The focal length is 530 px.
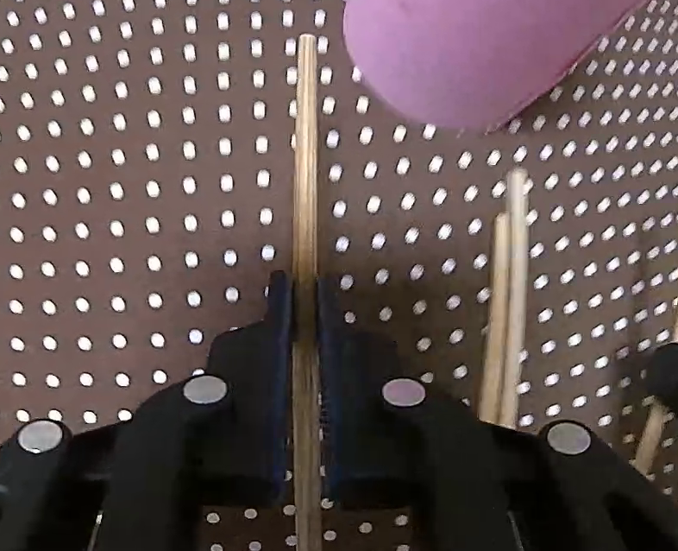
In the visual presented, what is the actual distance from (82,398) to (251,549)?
0.065 m

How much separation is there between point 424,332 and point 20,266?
0.121 m

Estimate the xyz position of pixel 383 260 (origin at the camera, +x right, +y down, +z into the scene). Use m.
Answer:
(0.013, -0.004, 0.158)

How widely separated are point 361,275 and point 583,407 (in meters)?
0.091

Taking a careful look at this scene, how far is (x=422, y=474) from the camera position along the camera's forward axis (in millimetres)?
73

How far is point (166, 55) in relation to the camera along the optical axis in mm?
151

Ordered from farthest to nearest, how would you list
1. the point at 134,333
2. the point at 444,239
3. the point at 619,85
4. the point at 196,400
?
the point at 619,85, the point at 444,239, the point at 134,333, the point at 196,400

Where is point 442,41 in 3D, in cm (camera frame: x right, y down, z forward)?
(2.7, -5.8, 12.4)

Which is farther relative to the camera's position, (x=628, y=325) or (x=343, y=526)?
(x=628, y=325)

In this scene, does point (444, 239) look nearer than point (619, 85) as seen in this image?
Yes

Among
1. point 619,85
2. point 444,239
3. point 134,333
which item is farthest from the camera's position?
point 619,85

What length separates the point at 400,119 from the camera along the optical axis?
163mm

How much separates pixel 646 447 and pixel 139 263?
7.09 inches

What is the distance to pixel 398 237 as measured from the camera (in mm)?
159

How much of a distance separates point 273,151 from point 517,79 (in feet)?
0.243

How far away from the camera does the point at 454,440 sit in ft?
0.247

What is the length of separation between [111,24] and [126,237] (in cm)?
7.1

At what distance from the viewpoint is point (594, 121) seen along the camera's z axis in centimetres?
17.9

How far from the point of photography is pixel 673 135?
18.8cm

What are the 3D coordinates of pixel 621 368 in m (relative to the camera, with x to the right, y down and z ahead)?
(0.100, 0.038, 0.171)

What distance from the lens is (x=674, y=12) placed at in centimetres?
20.1

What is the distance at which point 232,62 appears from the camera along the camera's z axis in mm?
155

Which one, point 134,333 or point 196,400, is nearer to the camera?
point 196,400
